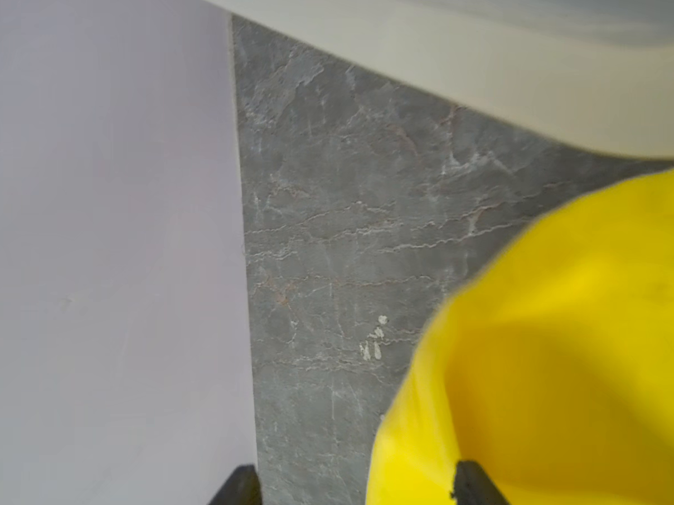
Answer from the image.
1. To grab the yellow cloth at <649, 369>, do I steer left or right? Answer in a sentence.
To reach the yellow cloth at <649, 369>, the hand has to go right.
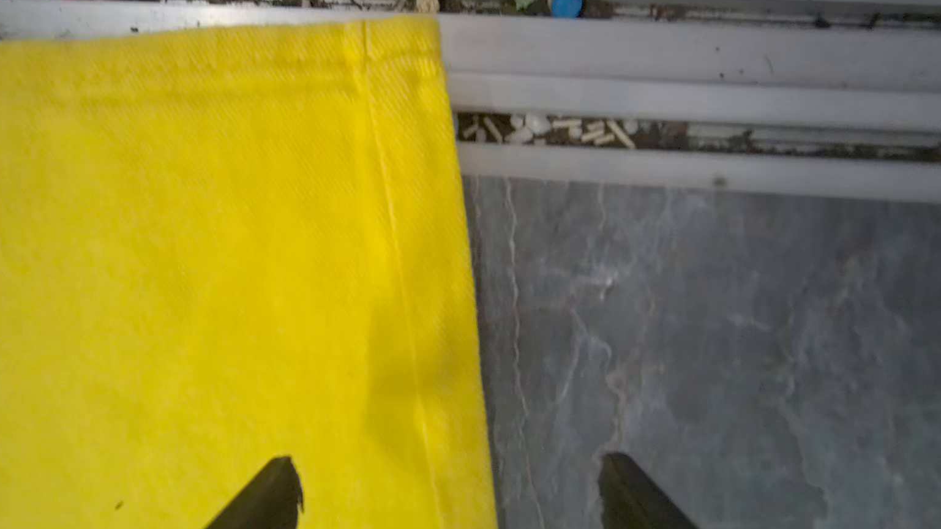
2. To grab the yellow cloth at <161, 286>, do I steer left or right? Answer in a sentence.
To reach the yellow cloth at <161, 286>, the hand has to go left.
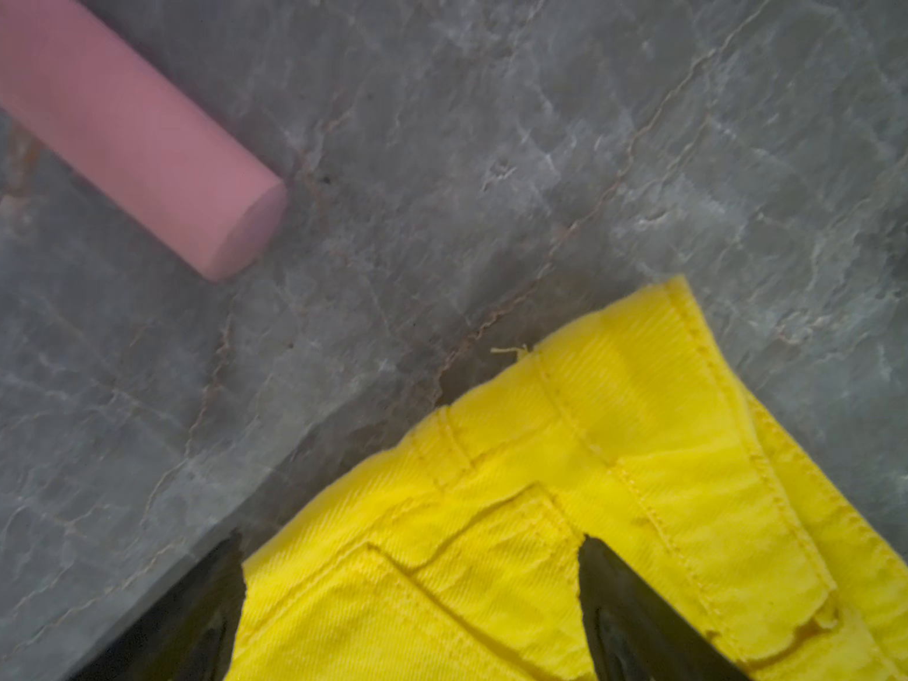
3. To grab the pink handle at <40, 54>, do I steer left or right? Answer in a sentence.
To reach the pink handle at <40, 54>, the hand has to go left.
